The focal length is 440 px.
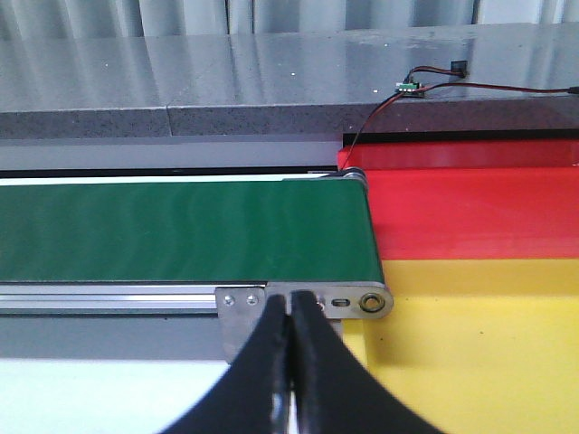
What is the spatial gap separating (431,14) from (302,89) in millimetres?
656

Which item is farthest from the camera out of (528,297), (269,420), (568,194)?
(568,194)

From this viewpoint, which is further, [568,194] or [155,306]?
[568,194]

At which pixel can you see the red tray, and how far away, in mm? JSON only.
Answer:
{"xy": [470, 212], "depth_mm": 480}

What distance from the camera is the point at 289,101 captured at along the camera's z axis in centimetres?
56.0

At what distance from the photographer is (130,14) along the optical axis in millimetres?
1082

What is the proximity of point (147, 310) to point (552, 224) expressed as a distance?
39.4 cm

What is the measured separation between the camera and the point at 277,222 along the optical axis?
35.5 centimetres

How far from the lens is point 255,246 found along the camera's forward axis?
1.073 feet

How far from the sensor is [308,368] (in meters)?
0.079

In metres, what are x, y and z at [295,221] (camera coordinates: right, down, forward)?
(0.007, 0.012, 0.356)

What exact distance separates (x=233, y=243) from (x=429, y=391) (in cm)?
16.6

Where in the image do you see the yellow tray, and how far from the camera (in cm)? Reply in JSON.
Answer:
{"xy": [470, 353], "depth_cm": 31.6}

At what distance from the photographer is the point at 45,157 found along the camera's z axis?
0.628 metres

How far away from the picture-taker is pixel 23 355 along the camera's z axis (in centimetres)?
33.9

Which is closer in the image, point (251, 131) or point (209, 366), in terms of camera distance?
point (209, 366)

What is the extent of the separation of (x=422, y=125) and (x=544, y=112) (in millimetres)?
136

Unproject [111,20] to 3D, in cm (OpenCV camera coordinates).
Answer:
(-43.1, -46.0, 110.9)

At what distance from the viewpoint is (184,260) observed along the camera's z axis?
31.5cm
